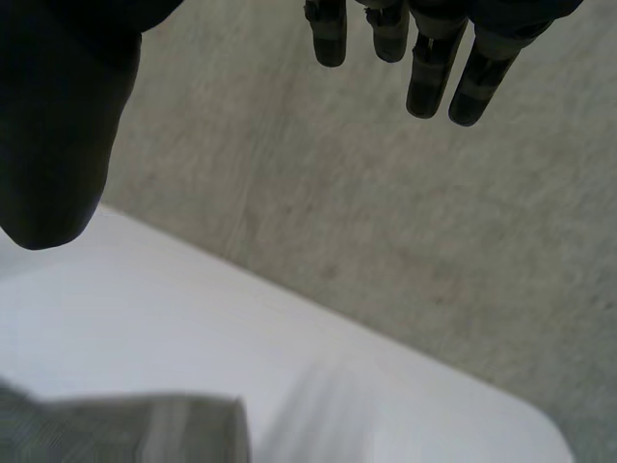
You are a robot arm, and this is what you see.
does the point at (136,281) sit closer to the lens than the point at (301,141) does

yes

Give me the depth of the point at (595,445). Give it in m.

0.632 m

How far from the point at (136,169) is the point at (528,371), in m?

0.847 m

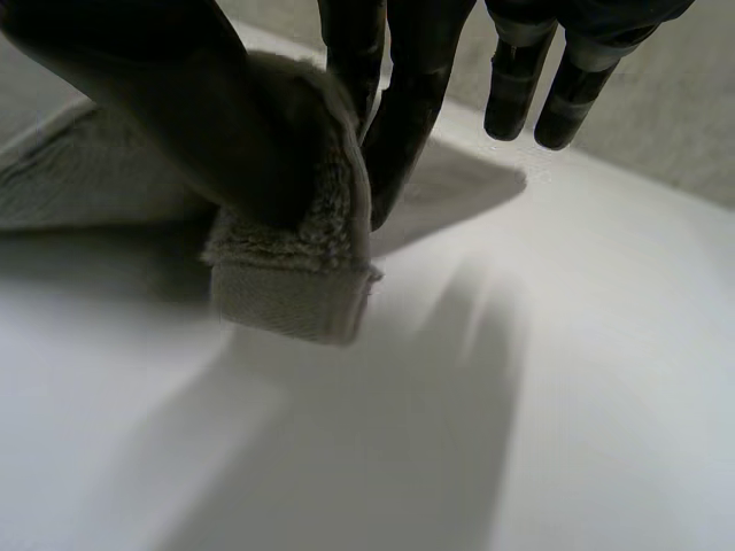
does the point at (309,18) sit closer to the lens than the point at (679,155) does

no

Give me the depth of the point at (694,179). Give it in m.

0.624 m

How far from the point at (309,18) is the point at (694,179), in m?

0.634 m

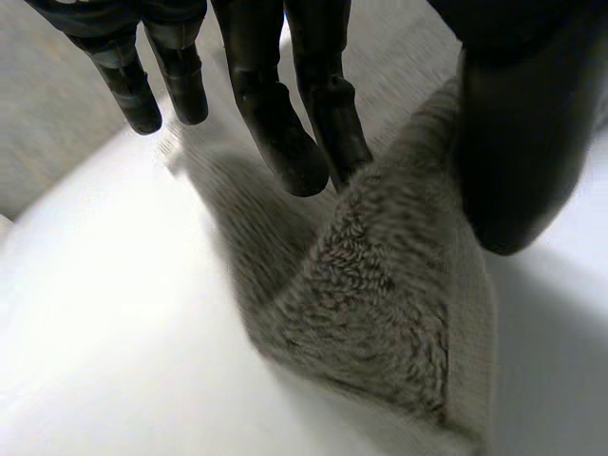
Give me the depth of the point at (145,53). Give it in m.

0.623 m

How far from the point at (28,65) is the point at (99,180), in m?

0.256 m

